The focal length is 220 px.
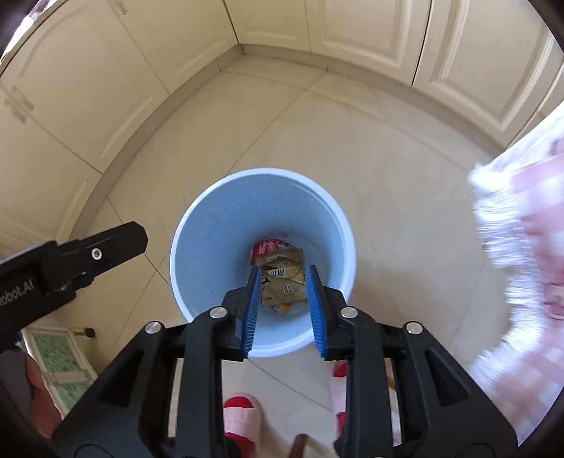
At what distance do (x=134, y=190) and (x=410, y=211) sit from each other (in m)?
0.93

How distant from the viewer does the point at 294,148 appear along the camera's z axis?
0.63 m

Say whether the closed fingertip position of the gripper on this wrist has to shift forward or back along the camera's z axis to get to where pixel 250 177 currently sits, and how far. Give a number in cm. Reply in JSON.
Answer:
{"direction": "forward", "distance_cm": 17.8}

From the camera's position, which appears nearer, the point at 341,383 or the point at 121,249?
the point at 121,249

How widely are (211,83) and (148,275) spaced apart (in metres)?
0.86

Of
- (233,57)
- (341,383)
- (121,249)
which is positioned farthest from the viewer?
(233,57)

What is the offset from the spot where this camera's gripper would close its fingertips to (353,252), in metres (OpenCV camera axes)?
(0.081, 0.005, 0.116)

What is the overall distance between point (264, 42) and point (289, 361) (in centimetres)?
118.2

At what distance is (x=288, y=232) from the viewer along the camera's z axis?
46.0cm

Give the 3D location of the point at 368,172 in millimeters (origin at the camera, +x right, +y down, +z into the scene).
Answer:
(235, -123, 567)

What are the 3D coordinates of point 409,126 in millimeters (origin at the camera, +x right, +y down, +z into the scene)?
(427, -307, 601)

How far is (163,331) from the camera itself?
6.4 cm

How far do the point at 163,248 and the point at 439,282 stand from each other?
0.78 meters

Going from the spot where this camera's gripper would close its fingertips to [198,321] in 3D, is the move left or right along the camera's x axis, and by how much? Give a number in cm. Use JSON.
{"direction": "left", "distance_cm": 3.4}

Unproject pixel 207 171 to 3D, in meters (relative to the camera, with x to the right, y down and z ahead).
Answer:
(-0.242, -0.144, 0.652)

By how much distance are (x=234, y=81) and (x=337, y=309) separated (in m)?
1.00

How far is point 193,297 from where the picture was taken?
280mm

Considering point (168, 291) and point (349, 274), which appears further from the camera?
point (168, 291)

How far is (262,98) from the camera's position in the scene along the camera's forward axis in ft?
2.42

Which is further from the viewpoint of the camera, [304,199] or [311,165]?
[311,165]

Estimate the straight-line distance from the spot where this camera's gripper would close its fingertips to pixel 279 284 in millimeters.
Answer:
298

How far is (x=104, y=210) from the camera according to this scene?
69.6 centimetres

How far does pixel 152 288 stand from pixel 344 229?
589mm

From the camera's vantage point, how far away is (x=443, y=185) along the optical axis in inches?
20.31

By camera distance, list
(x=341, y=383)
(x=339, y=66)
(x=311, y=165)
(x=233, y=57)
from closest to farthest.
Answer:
1. (x=341, y=383)
2. (x=311, y=165)
3. (x=339, y=66)
4. (x=233, y=57)

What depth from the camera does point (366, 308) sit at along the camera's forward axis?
1.480 feet

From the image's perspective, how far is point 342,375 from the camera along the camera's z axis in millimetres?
373
